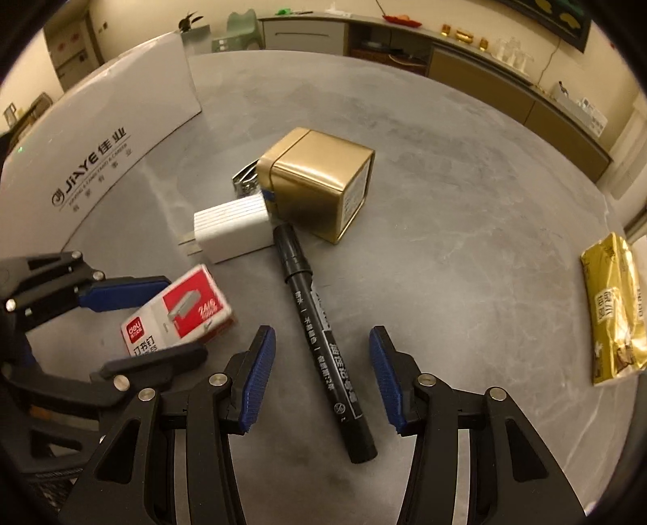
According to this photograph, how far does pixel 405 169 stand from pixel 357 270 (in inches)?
4.12

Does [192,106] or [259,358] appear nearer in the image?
[259,358]

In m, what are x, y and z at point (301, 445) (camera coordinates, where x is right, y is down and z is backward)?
(-0.009, 0.089, -0.101)

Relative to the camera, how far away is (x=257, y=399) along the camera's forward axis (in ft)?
0.272

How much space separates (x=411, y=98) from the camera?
253mm

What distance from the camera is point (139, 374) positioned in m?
0.078

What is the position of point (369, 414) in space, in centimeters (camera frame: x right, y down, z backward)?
(2.5, 7.4, -10.8)

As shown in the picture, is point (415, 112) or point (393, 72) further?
point (393, 72)

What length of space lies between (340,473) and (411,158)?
232mm

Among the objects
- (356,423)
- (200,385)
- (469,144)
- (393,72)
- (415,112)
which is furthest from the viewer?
(393,72)

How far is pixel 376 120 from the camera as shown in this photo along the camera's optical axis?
221 millimetres

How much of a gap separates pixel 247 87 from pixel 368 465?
16.37 inches

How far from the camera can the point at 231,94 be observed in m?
0.264

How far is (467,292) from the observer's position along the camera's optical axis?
0.137 m

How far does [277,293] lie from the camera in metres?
0.138

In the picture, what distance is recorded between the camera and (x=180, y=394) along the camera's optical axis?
7.0cm

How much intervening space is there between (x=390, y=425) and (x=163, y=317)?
13.0 centimetres

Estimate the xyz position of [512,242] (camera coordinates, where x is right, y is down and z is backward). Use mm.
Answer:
(152, -20, -154)

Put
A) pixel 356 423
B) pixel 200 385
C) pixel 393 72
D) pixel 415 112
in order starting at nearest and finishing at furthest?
pixel 200 385 → pixel 356 423 → pixel 415 112 → pixel 393 72

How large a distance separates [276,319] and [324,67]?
1.268 ft

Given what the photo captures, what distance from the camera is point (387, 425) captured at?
10.5 centimetres

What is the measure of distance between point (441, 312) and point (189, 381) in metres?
0.149

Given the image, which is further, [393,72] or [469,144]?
[393,72]
